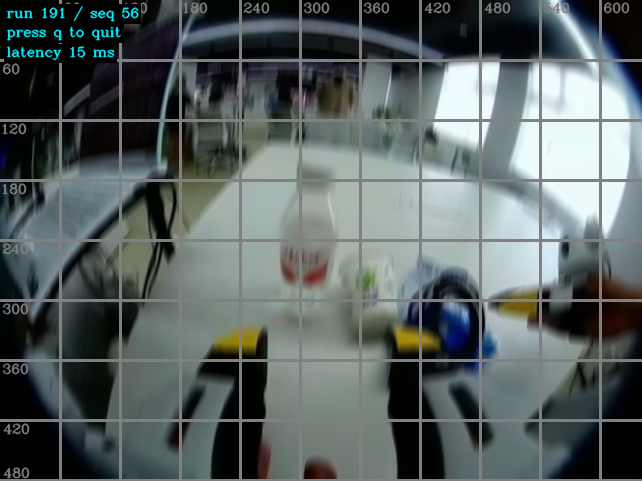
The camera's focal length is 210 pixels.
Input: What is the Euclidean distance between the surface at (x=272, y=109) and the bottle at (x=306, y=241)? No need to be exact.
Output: 108 inches
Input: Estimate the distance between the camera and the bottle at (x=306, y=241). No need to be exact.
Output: 7 inches
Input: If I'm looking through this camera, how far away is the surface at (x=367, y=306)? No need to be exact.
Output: 8 inches
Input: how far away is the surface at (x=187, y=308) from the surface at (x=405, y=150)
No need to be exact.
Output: 108 inches
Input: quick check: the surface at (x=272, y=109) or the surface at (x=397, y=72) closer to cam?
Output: the surface at (x=272, y=109)
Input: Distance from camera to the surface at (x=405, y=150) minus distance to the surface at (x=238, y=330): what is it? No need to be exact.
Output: 86 inches
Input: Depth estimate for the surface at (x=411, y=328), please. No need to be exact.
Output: 9 inches
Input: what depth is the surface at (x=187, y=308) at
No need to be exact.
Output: 8 inches
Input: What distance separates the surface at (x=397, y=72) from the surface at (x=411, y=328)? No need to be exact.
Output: 281 inches
